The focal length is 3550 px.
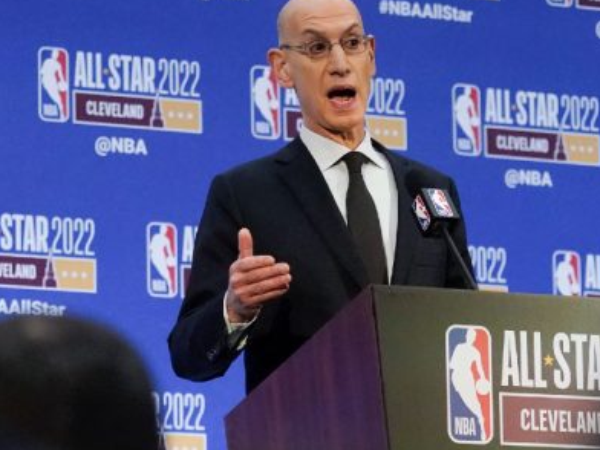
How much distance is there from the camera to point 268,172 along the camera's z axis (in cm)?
710

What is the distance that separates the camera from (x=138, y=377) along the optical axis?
2.70 meters

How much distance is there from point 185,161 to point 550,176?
5.22 ft

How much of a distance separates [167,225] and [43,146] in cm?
52

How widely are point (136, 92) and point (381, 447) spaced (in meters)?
7.27

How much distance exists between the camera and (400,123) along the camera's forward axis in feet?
40.9

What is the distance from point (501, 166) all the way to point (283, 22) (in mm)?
5141

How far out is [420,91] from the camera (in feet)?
41.1

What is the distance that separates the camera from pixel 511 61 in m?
12.8

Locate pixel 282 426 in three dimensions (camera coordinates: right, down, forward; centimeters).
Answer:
(-3, 31, 548)

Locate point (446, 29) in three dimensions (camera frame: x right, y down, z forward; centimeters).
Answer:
(52, -70, 1269)

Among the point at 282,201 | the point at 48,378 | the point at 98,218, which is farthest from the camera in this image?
the point at 98,218

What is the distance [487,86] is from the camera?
12.7 m

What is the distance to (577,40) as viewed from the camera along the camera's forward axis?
13086 millimetres

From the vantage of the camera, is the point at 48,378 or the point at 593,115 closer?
the point at 48,378

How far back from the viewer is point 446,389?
4.67 metres

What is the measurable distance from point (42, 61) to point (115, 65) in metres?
0.30

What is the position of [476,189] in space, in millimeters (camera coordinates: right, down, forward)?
(628, -128, 12603)

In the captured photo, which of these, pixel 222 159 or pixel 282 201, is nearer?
pixel 282 201

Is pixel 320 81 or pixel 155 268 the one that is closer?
pixel 320 81

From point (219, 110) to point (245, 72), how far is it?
0.59 feet

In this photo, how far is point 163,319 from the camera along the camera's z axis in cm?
1170

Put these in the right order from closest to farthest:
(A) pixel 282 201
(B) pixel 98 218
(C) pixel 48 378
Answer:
1. (C) pixel 48 378
2. (A) pixel 282 201
3. (B) pixel 98 218
